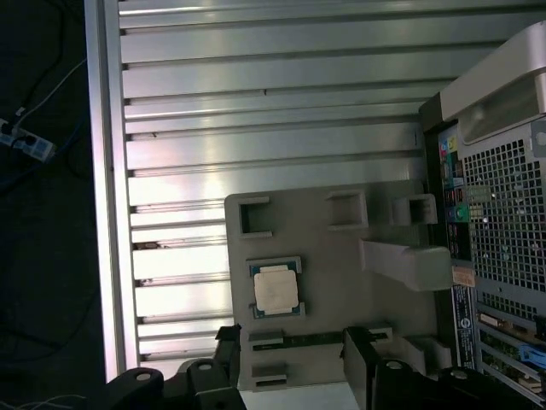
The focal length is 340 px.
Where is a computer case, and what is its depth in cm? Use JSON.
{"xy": [499, 196], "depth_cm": 27.3}
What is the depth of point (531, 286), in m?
0.248
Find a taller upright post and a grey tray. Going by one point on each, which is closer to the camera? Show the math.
Taller upright post: pixel (405, 264), depth: about 23.2 cm
Grey tray: pixel (341, 214), depth: about 36.1 cm
Compare the depths: 23.2 < 36.1
Answer: taller upright post
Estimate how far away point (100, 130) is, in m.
0.362
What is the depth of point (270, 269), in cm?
34.4
